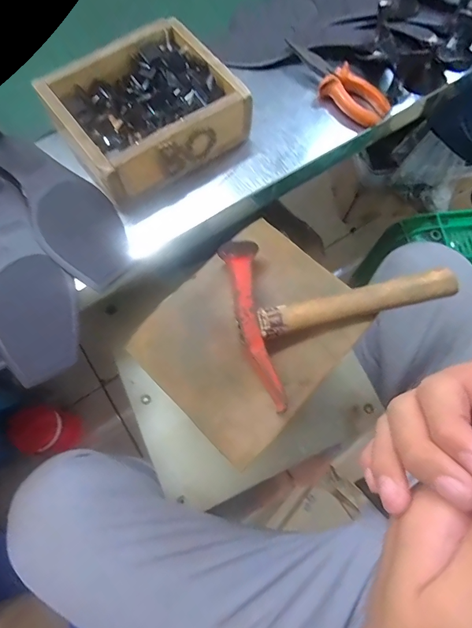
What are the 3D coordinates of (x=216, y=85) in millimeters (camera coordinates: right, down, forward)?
(-21, -250, 417)

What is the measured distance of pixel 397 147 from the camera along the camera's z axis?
1.12m

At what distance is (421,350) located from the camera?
457 millimetres

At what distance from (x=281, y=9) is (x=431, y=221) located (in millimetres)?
413

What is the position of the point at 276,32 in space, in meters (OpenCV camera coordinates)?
(0.055, -0.381, 0.515)

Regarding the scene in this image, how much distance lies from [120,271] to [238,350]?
6.40 inches

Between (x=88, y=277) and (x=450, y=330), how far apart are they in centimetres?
41.5

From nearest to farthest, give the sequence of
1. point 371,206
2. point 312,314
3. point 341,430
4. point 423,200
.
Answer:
point 312,314, point 341,430, point 423,200, point 371,206

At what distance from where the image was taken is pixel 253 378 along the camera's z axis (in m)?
0.33

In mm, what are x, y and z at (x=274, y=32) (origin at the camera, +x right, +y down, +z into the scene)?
(52, -382, 516)

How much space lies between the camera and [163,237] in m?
0.45

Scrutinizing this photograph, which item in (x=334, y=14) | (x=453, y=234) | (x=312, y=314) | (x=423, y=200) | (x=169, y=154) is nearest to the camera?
(x=312, y=314)

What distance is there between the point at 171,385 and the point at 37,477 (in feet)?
0.58

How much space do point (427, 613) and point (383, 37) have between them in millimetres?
589

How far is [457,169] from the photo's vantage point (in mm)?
1083

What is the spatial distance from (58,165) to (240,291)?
263mm

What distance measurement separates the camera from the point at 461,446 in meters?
0.14

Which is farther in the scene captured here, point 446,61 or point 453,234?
point 453,234

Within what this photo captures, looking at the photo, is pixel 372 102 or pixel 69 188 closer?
pixel 69 188

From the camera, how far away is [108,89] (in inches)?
17.30

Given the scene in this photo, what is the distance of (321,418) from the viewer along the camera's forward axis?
472 millimetres

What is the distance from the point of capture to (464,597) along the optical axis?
0.13 m

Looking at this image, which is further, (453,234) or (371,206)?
(371,206)
